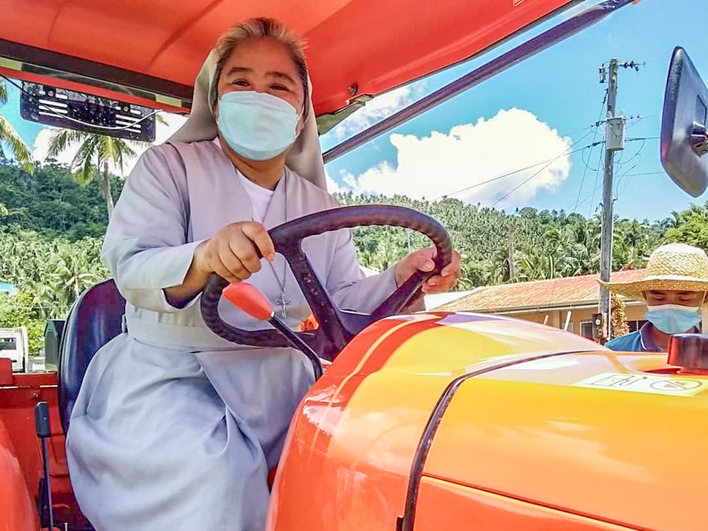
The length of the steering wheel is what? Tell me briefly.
Probably 0.42 meters.
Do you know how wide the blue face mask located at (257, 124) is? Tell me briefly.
About 0.15 meters.
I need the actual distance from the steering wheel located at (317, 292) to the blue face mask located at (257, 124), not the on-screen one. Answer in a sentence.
They're about 0.34 meters apart.
